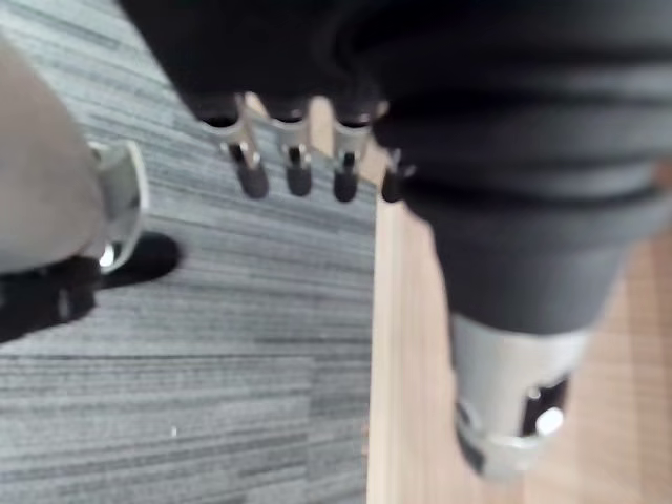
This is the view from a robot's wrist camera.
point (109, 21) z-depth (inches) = 16.5
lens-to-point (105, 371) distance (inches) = 14.6
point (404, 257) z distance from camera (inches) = 22.3
